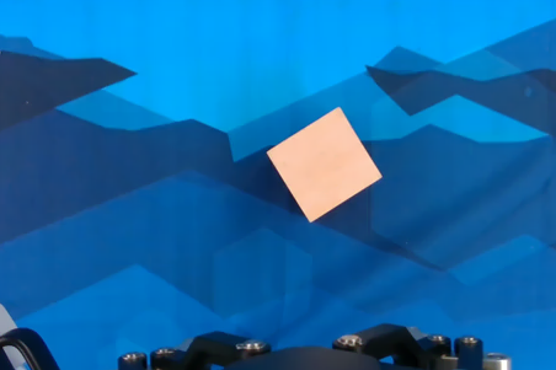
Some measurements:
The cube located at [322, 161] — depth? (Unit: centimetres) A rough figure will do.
Around 39 cm.
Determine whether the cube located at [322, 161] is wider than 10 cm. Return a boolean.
False
